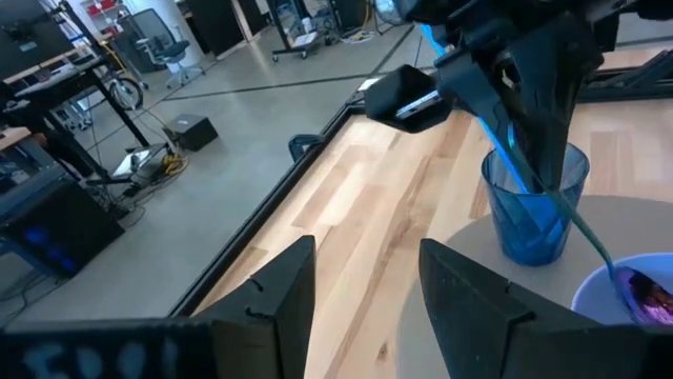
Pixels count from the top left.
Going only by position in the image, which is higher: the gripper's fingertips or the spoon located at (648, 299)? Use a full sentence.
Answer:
The gripper's fingertips are higher in the image.
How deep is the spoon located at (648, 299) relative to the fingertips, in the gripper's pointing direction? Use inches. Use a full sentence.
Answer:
The forward distance from the fingertips along the gripper's pointing direction to the spoon located at (648, 299) is 4.7 in.
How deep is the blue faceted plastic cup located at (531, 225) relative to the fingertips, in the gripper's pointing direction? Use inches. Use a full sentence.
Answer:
The forward distance from the fingertips along the gripper's pointing direction to the blue faceted plastic cup located at (531, 225) is 7.5 in.
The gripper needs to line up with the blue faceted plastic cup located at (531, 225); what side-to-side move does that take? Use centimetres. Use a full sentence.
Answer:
The lateral move that lines the hand up with the blue faceted plastic cup located at (531, 225) is 16.9 cm right.
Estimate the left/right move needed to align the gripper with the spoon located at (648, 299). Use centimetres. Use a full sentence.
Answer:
The off-center distance of the spoon located at (648, 299) from the gripper centerline is 22.6 cm right.
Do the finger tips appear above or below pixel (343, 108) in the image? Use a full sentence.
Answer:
In the image, the finger tips are below pixel (343, 108).
